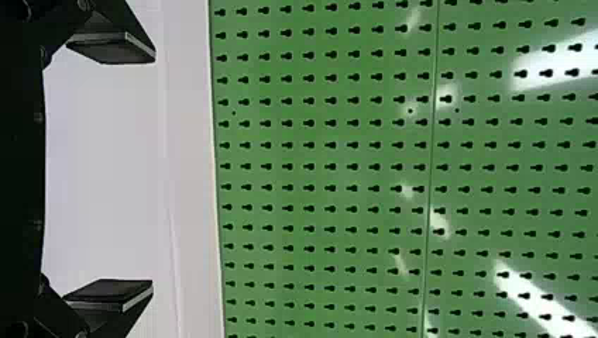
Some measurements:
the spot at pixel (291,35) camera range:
69.4 cm
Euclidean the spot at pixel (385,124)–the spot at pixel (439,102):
12.6 cm
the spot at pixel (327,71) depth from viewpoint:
69.5 cm
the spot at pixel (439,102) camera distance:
67.7 cm
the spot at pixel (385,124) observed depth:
69.6 cm
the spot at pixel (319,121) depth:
71.1 cm
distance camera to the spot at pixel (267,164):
74.1 cm
